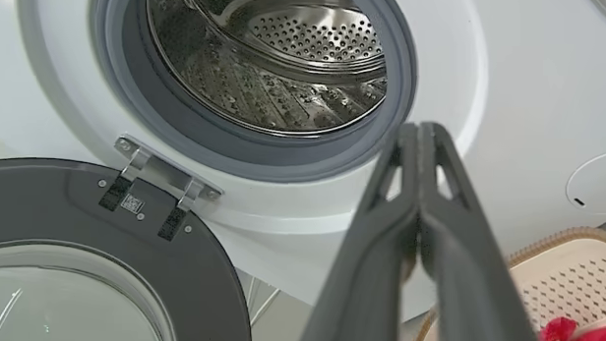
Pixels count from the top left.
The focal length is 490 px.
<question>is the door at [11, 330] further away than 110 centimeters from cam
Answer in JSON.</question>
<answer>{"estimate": false}</answer>
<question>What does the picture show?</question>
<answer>A grey gripper points toward an open front-loading washing machine, with a light-coloured basket holding something red at the lower right.</answer>
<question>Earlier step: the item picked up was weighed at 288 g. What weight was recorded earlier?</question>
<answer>288 g</answer>
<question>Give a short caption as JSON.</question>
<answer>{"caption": "Gripper in front of an open washing machine with a basket nearby"}</answer>
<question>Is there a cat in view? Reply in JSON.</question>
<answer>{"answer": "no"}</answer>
